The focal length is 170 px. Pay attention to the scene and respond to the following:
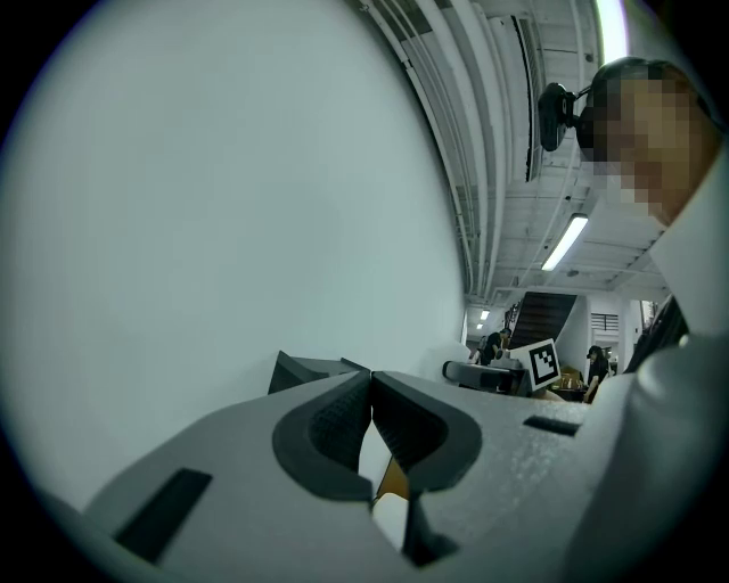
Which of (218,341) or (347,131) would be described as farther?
(347,131)

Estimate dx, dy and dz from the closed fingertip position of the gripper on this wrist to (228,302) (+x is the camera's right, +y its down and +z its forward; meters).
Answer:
(-0.198, -0.036, 0.089)

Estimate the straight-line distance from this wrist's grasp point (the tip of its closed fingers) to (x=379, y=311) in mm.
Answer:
434

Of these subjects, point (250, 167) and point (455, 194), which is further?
point (455, 194)

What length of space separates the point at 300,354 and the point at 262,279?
6.15 inches

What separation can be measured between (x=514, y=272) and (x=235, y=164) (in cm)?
384.5

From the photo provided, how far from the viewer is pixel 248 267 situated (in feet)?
0.73

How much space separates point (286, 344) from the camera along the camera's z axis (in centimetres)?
27.9

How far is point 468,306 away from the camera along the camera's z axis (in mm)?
4441

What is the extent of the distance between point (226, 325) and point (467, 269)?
9.863 feet

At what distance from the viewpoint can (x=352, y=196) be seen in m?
0.40

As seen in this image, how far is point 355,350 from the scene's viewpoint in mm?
451

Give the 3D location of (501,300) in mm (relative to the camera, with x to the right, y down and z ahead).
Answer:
(3272, 251, 3534)

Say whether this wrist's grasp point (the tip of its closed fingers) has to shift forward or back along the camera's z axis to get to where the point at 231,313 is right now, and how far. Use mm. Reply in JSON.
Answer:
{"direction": "forward", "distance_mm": 93}

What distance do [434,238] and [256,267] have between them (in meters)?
1.07

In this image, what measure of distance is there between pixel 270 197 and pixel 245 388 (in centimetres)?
30.6

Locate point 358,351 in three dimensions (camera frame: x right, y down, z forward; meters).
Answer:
(-0.023, 0.171, 0.460)

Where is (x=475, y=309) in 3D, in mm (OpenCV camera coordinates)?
(3178, 569, 4509)

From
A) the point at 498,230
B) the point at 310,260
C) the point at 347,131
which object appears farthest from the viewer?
the point at 498,230

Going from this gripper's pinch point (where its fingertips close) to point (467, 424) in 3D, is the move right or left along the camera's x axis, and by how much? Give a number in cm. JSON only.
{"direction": "right", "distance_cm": 3.3}

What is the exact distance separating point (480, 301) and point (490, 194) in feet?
10.58

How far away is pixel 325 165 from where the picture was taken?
0.32 metres

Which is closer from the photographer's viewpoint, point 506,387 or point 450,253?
point 506,387

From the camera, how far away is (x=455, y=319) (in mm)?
2260

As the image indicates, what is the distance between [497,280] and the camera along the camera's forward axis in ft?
10.14

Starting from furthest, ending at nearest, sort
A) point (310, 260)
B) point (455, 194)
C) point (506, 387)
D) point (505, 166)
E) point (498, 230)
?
point (498, 230)
point (455, 194)
point (505, 166)
point (310, 260)
point (506, 387)

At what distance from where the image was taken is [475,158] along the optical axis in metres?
0.93
